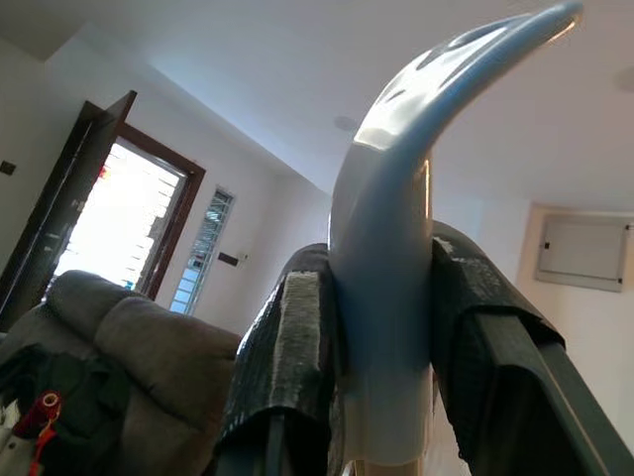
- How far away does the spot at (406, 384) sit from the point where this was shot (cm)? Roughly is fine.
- 9cm
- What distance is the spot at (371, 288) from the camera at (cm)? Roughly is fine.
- 8cm
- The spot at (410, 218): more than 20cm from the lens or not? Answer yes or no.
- no
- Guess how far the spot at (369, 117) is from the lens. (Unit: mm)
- 78mm
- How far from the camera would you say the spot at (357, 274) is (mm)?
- 76mm
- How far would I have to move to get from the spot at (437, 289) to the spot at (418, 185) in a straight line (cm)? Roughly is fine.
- 2cm
